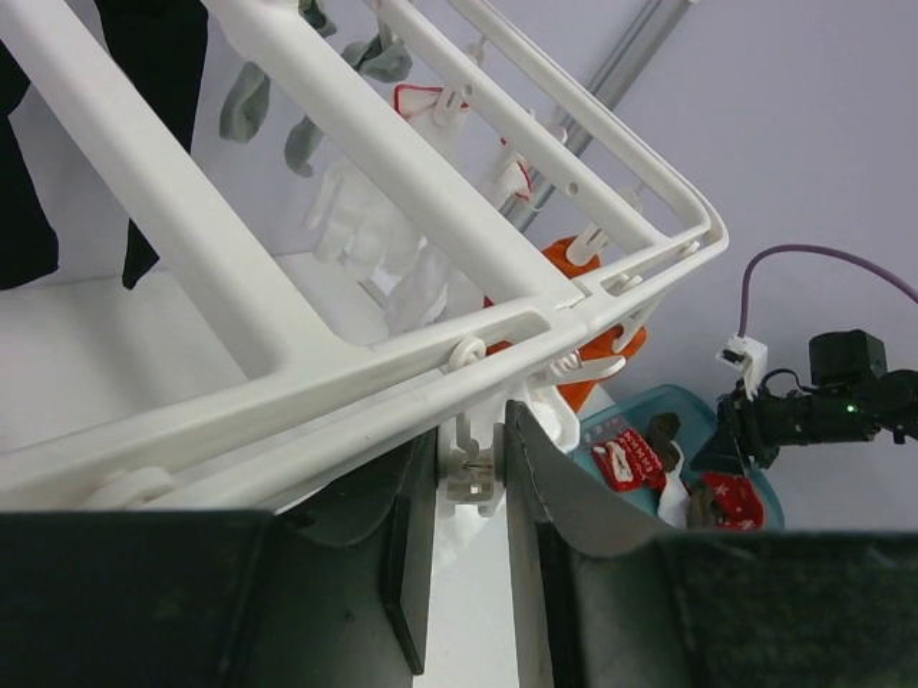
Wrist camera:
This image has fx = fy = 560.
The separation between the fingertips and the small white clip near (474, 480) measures 2.7 cm.
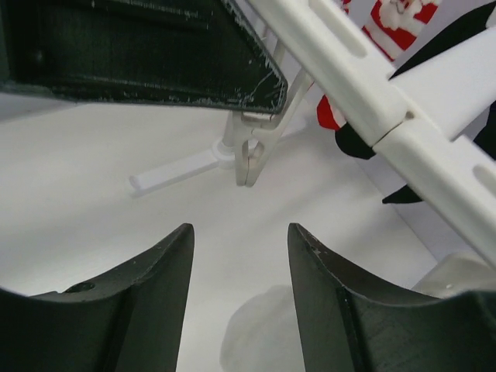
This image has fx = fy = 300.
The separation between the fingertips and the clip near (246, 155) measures 4.4 cm.
